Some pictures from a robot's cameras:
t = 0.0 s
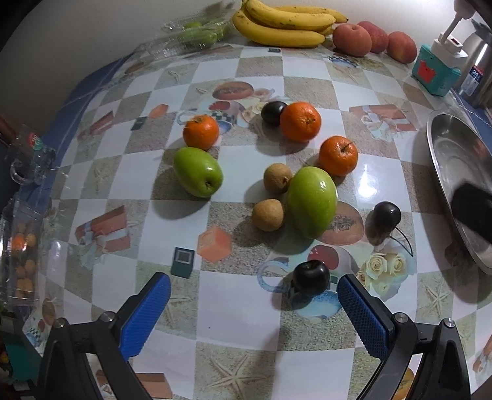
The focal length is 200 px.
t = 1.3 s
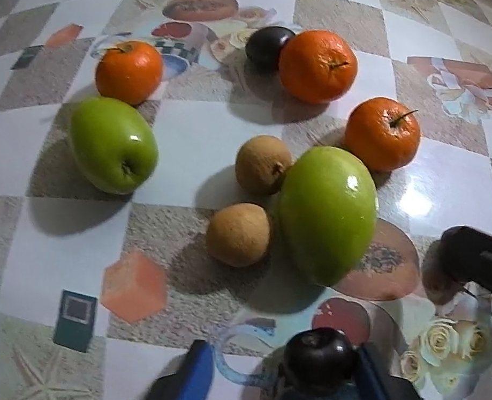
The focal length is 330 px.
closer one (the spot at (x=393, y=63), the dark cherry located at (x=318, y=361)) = dark cherry located at (x=318, y=361)
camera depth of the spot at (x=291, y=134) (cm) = 16
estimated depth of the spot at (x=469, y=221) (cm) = 15
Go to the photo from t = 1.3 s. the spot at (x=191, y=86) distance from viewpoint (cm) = 18
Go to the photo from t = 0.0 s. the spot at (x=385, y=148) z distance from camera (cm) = 18
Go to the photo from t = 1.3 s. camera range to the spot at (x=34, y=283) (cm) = 13
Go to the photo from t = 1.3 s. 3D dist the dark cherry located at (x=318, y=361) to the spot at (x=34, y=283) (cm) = 13
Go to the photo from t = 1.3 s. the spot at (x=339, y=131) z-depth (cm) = 17
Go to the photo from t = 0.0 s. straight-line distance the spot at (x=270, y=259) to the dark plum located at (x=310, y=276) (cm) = 4
